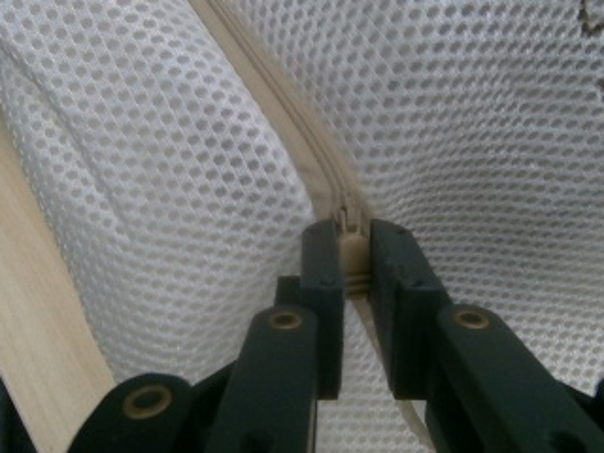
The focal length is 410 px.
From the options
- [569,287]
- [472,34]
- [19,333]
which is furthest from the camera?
[19,333]

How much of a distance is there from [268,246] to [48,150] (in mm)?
64

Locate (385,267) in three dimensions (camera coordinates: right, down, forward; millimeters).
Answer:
(17, 8, 84)

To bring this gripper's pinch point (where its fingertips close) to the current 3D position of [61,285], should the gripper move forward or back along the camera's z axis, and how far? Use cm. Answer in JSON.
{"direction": "forward", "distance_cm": 5.1}

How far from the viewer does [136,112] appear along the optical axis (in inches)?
4.12

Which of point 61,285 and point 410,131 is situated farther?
point 61,285

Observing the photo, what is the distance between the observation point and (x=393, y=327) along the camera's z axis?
77mm

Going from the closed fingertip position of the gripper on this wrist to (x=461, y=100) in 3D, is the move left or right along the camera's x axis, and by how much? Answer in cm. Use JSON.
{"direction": "right", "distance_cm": 3.0}

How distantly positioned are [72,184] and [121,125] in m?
0.022

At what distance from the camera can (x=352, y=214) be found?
0.363 ft

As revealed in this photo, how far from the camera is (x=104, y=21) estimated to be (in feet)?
0.333

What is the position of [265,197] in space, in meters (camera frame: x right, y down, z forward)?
(-0.009, -0.007, 0.105)

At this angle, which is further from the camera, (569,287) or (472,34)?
(569,287)

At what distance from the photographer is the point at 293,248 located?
0.110m

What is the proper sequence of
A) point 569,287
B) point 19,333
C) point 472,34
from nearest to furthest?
point 472,34, point 569,287, point 19,333

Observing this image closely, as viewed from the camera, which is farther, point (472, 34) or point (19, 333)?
point (19, 333)

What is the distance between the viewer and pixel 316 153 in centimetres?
11.1

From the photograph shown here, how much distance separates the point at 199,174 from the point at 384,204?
0.052 metres

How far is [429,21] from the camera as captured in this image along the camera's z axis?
97 millimetres

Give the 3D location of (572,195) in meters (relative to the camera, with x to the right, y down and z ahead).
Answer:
(0.077, -0.009, 0.114)

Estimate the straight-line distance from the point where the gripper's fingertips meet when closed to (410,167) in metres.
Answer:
0.032

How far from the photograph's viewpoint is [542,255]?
12.3 cm

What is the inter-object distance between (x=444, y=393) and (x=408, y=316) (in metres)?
0.014

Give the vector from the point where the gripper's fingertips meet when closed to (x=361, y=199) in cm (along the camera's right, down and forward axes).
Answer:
(0.5, -1.6, 0.3)

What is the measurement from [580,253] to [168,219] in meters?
0.121

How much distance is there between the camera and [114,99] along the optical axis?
0.105 meters

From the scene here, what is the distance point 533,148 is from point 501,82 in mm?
21
